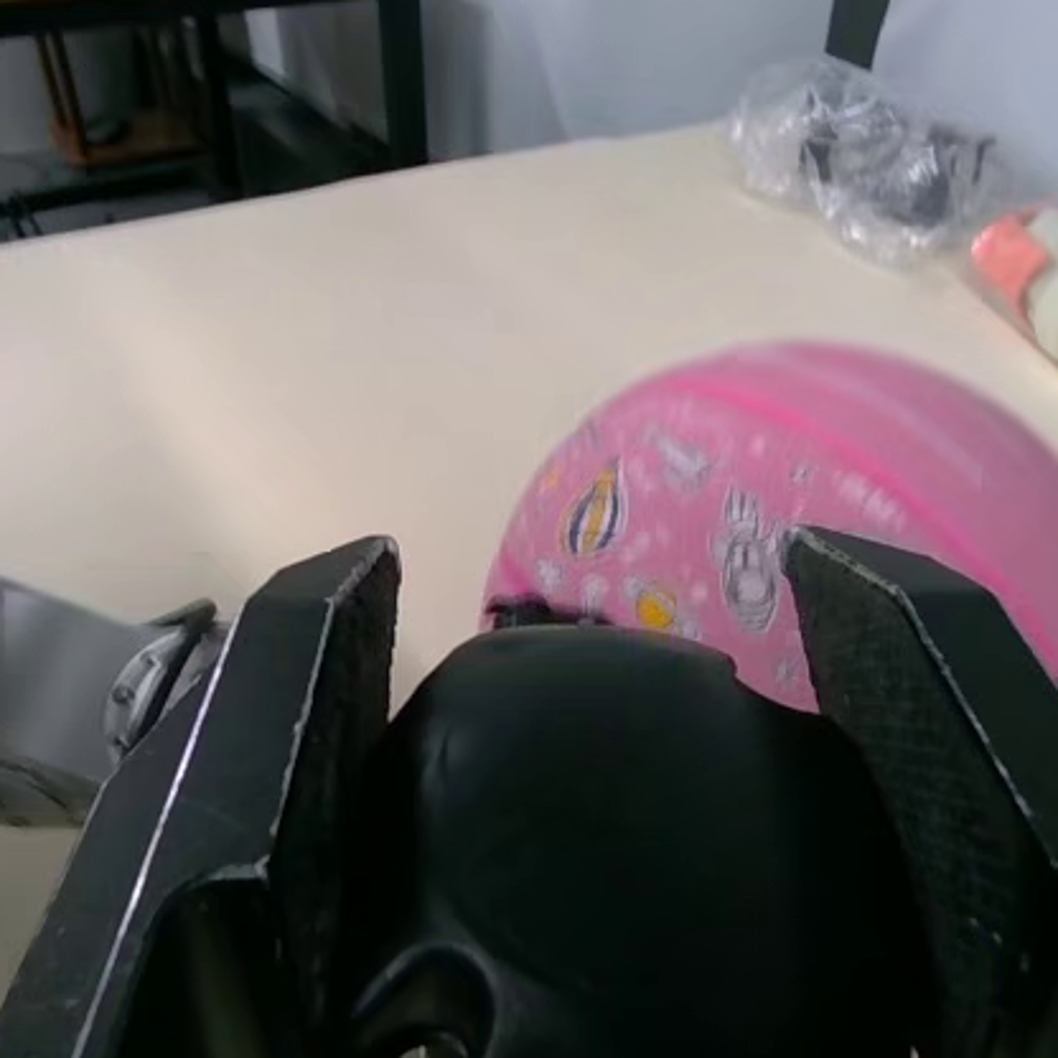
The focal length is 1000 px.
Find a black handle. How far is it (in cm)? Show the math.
Position in the image: (624, 843)
Edge pixels: (359, 873), (904, 873)
Size in pixels = 904 - 359 = 545 px
True size ≈ 3.9 cm
Depth = focal length × true size / size in pixels = 1000 × 3.9 / 545 = 7.2 cm
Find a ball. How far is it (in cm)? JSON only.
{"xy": [878, 484], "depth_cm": 20.9}
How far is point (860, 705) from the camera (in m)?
0.080
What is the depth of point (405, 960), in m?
0.063
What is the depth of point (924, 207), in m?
0.684
